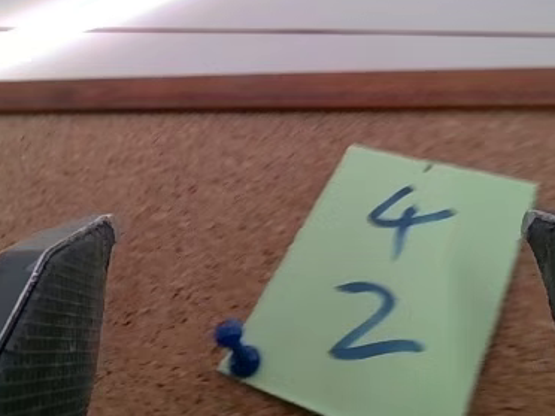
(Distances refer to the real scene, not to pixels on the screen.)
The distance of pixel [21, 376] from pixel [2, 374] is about 0.4 cm.
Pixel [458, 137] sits 17.6 cm from the camera.
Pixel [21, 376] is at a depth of 6.4 cm.
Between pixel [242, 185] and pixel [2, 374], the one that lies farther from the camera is pixel [242, 185].
